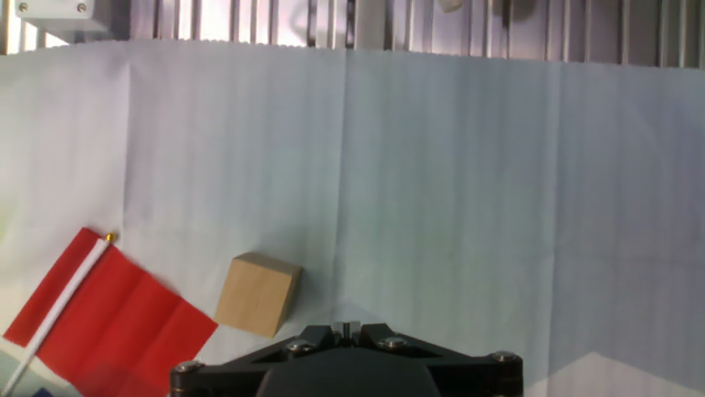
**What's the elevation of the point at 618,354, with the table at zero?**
approximately 0.0 centimeters

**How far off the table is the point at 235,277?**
approximately 5.7 centimeters

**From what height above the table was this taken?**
approximately 51.0 centimeters

